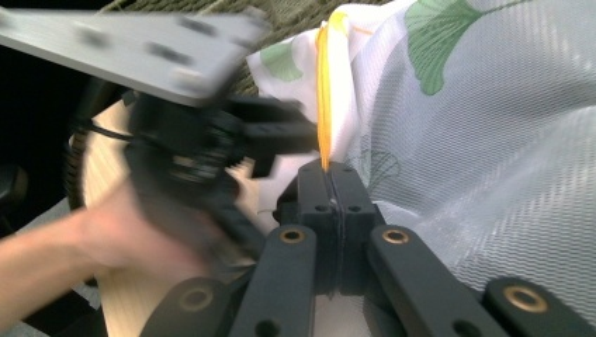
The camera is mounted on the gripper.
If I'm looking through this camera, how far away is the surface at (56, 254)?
Estimated at 19.7 cm.
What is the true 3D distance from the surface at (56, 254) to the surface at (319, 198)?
Best guess: 20.4 cm.
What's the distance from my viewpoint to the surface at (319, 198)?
Roughly 8.4 cm from the viewpoint.
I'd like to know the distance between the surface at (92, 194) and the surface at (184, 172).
About 30.1 cm apart.
